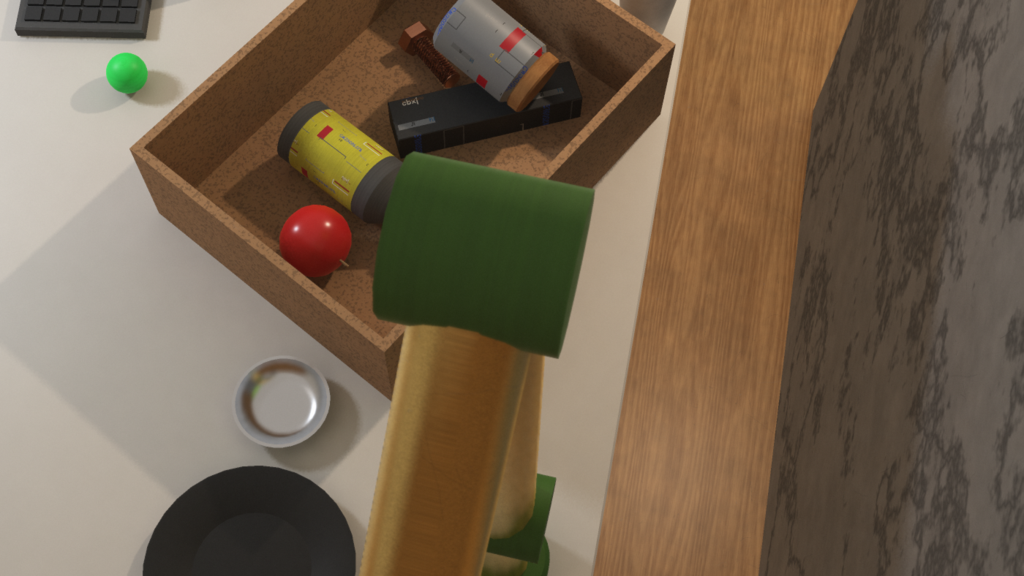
Prompt: Length of the straight line joining the bolt at x=425, y=50 and the ball at x=126, y=72, in m? Tell me briefly.
Response: Somewhere around 0.29 meters.

Prompt: The spot at pixel x=510, y=300 vs the ball at x=126, y=72: is the first one nearer the camera? (Y/N)
Response: Y

Prompt: What distance separates the spot at pixel x=510, y=300 from the bowl at x=281, y=401, in m? Tell me briefly.
Response: Around 0.77 meters.

Prompt: which one closer to camera, the bolt at x=425, y=50 or the spot at pixel x=531, y=389? Tell me briefly.
Response: The spot at pixel x=531, y=389 is closer to the camera.

